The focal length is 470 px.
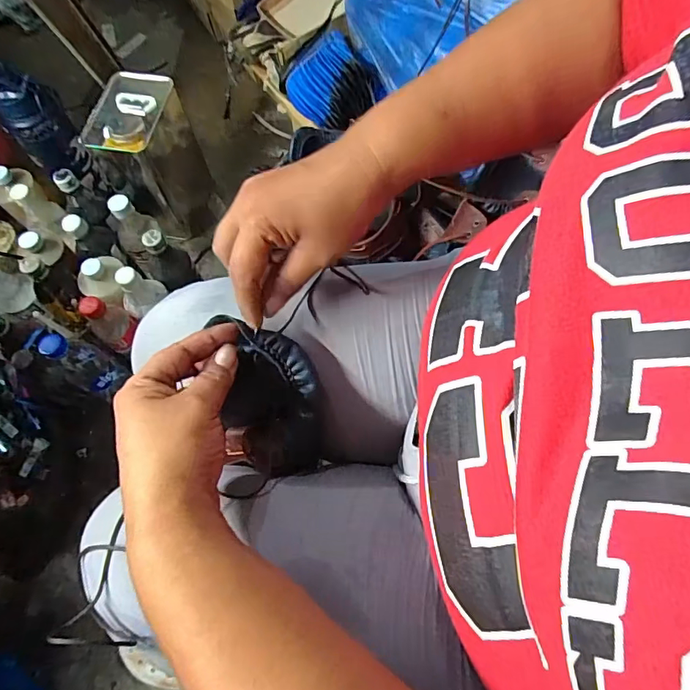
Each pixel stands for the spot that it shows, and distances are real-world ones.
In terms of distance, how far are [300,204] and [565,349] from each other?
17.0 centimetres

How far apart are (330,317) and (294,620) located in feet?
0.652

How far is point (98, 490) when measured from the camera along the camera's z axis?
765 millimetres

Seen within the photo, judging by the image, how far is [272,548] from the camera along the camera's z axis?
296mm

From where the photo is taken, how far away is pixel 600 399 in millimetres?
158

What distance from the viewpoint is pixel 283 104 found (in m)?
0.773

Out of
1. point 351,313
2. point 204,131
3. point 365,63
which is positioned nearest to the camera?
point 351,313

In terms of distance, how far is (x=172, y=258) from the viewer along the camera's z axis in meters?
0.739

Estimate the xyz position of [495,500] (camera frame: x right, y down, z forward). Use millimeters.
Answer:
(65, 67, 204)

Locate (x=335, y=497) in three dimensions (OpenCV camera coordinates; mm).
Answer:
(-7, 107, 331)

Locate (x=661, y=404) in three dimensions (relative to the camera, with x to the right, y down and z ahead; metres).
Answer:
(0.096, 0.018, 0.144)

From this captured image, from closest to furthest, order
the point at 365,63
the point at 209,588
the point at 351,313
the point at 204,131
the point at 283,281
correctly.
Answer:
the point at 209,588 → the point at 283,281 → the point at 351,313 → the point at 365,63 → the point at 204,131

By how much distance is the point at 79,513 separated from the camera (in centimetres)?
73.4

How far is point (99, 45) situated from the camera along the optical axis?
82.8cm

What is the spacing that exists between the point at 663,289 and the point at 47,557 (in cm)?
83.7

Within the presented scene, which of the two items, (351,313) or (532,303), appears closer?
(532,303)

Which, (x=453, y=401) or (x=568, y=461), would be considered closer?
(x=568, y=461)

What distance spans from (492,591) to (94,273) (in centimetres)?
71.4

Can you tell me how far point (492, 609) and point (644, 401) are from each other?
4.58 inches

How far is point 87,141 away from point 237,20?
39.7 cm

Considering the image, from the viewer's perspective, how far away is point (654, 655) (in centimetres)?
12.0

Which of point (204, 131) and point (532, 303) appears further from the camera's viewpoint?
point (204, 131)

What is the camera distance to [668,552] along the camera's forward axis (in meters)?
0.124
